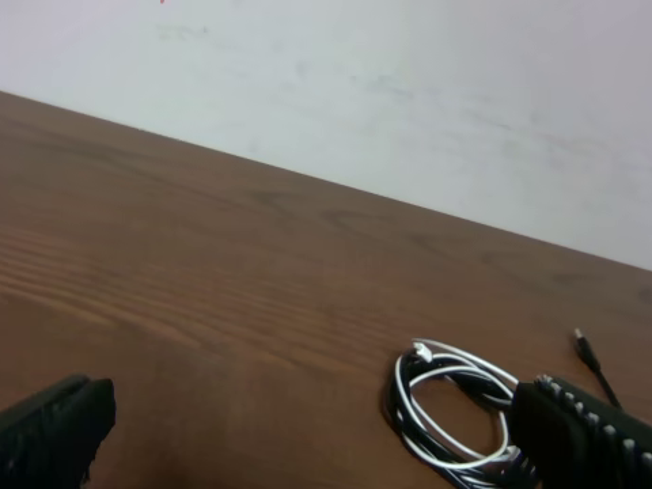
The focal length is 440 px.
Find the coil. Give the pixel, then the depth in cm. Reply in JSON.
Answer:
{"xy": [455, 408], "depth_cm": 33.2}

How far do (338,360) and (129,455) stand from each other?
0.16 m

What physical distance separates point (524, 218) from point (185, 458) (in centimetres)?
55.8

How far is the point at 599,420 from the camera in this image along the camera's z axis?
0.07 meters

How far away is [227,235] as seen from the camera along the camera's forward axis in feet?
1.43

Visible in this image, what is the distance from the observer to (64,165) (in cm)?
45.7

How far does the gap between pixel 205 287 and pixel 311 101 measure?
301 millimetres

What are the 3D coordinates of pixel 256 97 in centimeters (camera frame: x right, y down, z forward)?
(-8.9, -18.6, 55.6)

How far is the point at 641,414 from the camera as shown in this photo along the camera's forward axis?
0.39 m

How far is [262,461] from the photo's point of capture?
25.4cm

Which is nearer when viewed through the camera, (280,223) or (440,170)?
(280,223)

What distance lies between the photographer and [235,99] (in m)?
0.56

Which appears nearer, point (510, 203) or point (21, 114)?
point (21, 114)

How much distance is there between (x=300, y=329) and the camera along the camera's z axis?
1.160 feet

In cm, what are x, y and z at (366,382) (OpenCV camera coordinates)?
(2.9, 10.2, 32.7)

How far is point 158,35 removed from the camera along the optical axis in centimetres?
52.4

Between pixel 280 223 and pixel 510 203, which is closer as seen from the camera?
pixel 280 223

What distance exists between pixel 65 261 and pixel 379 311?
0.27m
